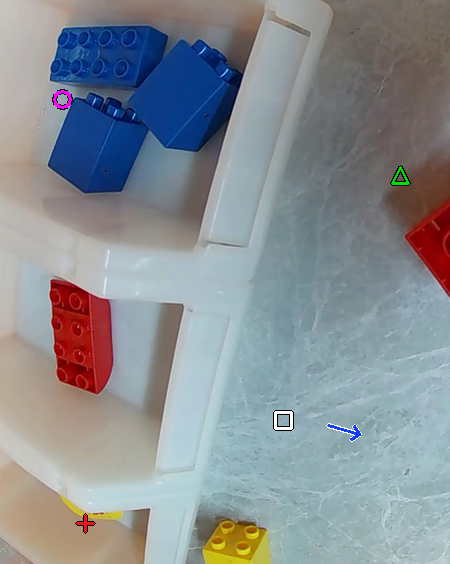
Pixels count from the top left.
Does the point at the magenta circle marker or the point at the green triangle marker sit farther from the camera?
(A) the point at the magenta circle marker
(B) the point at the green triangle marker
A
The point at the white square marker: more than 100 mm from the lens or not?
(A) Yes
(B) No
A
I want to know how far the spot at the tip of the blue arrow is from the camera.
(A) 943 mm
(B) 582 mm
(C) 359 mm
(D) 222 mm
D
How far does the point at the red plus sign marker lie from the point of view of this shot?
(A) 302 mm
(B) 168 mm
A
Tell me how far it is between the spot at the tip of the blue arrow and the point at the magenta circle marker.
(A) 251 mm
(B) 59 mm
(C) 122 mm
A
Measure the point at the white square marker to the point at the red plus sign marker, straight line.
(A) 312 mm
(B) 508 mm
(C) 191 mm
C
